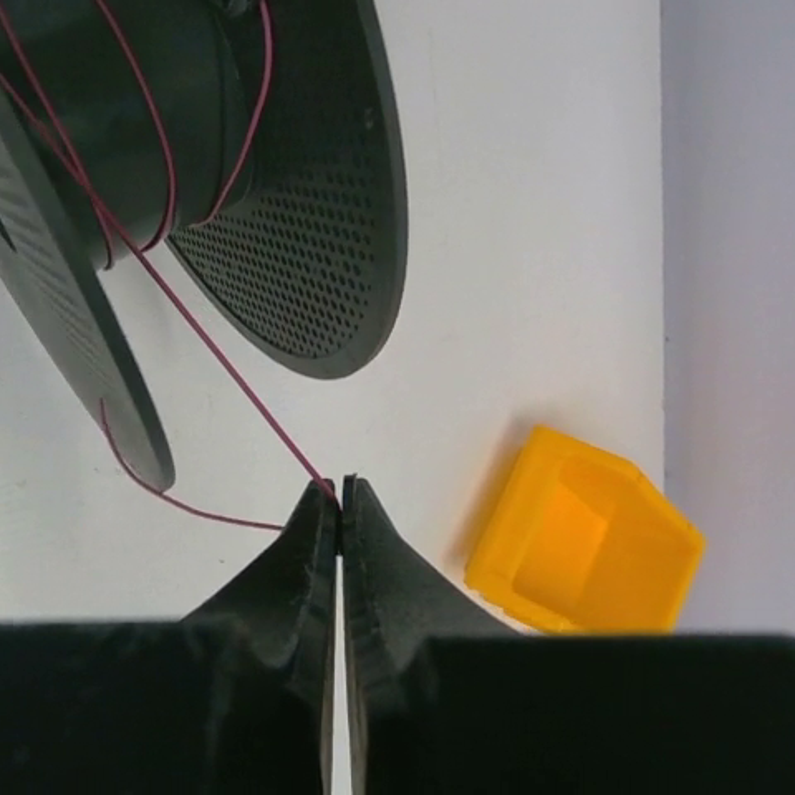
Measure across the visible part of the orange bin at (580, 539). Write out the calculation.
Actual size ≈ 17.2 cm
Opposite edges: (479, 500), (688, 589)
Size in pixels = √((688 − 479)² + (589 − 500)²) = 227 px
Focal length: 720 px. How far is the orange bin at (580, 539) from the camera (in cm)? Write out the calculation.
Depth = focal length × actual size / size in pixels = 720 × 17.2 / 227 = 54.6 cm
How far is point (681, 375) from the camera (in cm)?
62.3
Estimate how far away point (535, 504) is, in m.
0.473
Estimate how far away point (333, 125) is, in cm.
13.7
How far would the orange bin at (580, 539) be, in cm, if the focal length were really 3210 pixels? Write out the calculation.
Depth = focal length × actual size / size in pixels = 3210 × 17.2 / 227 = 243.2 cm
